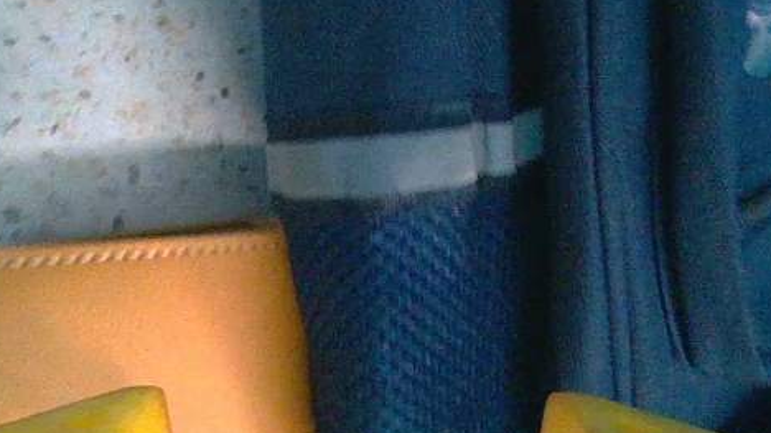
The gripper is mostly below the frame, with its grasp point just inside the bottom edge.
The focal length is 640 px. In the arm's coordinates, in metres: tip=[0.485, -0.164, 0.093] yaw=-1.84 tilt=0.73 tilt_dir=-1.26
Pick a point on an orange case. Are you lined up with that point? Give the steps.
Orange case: at (134, 323)
Spot straight below the gripper: (204, 330)
Offset right in the picture ≈ -0.015 m
Offset up in the picture ≈ 0.004 m
Picture right, in the arm's axes = (cos(yaw), sin(yaw)) = (cos(-1.84), sin(-1.84)) = (-0.266, -0.964)
Picture up, in the arm's axes = (-sin(yaw), cos(yaw)) = (0.964, -0.266)
Move = offset right · picture right + offset up · picture up = -0.015 · (-0.266, -0.964) + 0.004 · (0.964, -0.266) = (0.008, 0.013) m
Target = tip + move = (0.485, -0.164) + (0.008, 0.013) = (0.493, -0.151) m
Length of the move = √(0.008² + 0.013²) = 0.015 m
Lined up (within 0.02 m)? 0.015 < 0.02, so yes
